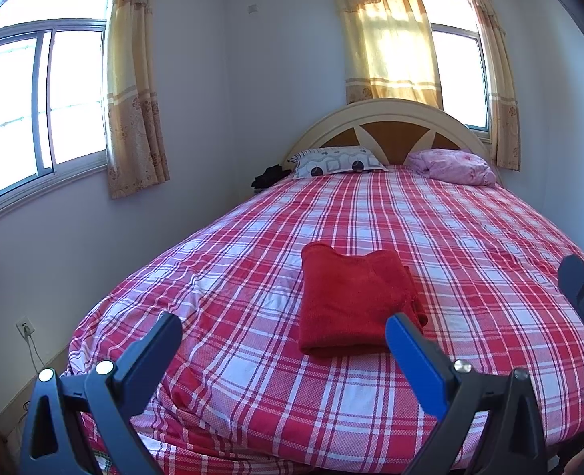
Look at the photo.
- Could you estimate how far the point at <426, 87> is from the camera?
- Around 4.8ft
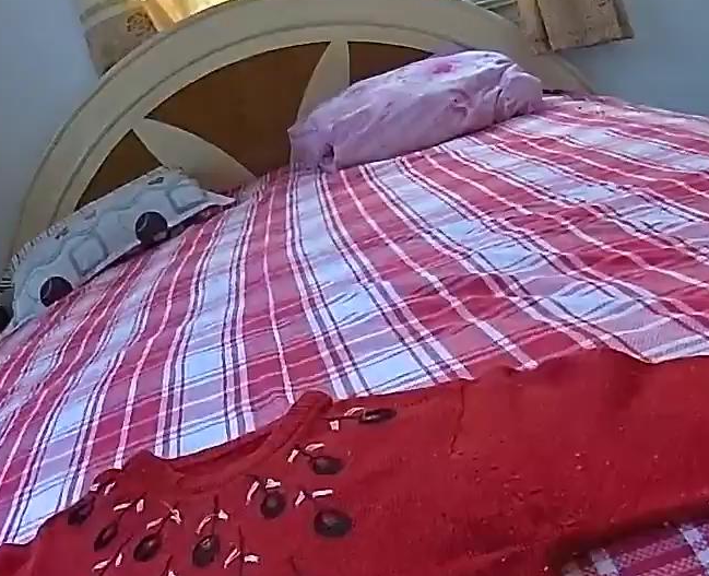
- Could you estimate how far the point at <606, 19> is from the camera?
- Around 6.1ft
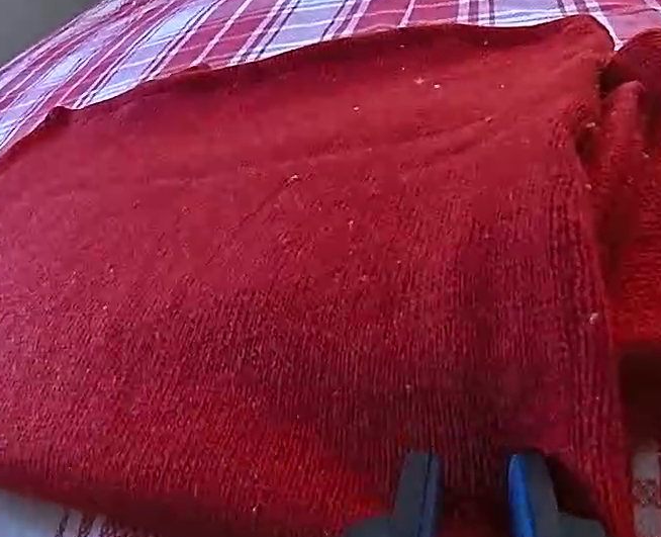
- Could you estimate how far the point at <423, 468> is from the camera?
- Around 0.3ft
